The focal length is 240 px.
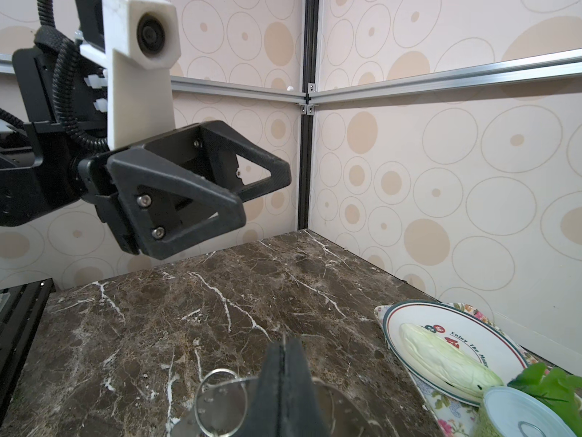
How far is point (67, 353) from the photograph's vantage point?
1.250 feet

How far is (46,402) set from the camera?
1.027 ft

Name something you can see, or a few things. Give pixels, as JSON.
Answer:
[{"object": "keyring", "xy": [199, 409]}, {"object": "thin wire ring", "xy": [218, 370]}]

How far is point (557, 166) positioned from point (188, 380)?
2.122ft

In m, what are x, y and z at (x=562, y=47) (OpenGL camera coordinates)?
(0.402, 0.237, -0.370)

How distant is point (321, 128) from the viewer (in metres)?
0.810

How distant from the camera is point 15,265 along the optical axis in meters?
0.519

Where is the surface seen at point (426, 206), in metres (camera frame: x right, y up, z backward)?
(0.315, 0.027, -0.578)

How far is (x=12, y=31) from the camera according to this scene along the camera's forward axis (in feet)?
1.420

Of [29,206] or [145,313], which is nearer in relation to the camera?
[29,206]

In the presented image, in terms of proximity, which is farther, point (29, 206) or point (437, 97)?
point (437, 97)

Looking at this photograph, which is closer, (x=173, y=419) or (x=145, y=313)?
(x=173, y=419)

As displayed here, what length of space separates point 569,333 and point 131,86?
672mm

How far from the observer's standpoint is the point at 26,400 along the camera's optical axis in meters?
0.314

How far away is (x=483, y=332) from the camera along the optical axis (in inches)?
16.98

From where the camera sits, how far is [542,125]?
403 mm

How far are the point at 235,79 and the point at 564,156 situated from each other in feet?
2.331

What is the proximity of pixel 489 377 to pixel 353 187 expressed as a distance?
51.1 cm
